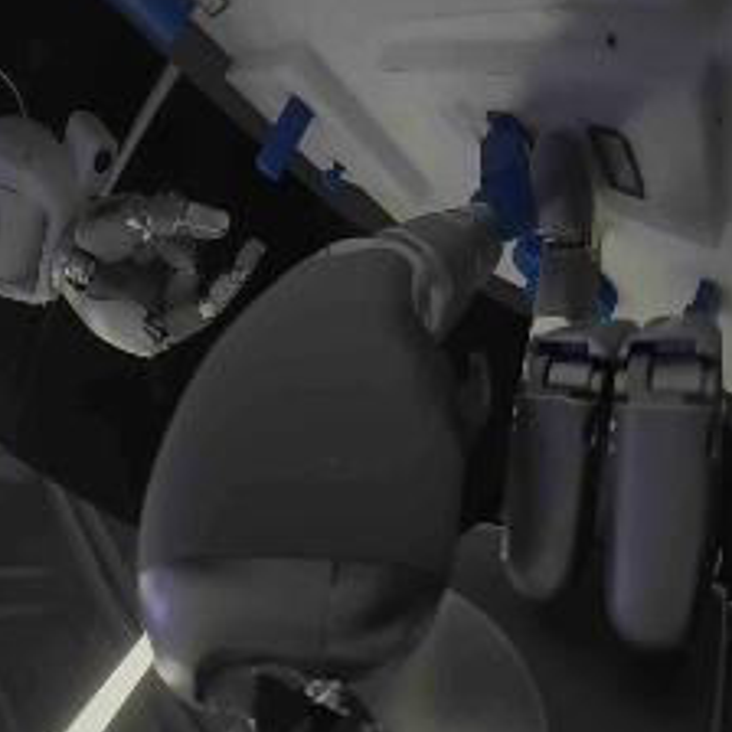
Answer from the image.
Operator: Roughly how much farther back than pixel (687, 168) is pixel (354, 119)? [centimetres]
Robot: about 13.9 cm
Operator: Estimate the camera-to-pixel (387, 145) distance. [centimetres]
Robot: about 22.7 cm
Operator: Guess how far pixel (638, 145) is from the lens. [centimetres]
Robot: about 8.1 cm
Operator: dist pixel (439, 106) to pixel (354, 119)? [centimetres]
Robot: about 8.9 cm
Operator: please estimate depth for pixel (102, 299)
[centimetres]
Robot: about 32.2 cm
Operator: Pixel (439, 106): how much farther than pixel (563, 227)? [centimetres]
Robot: about 2.9 cm
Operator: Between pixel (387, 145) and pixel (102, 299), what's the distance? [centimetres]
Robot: about 24.2 cm
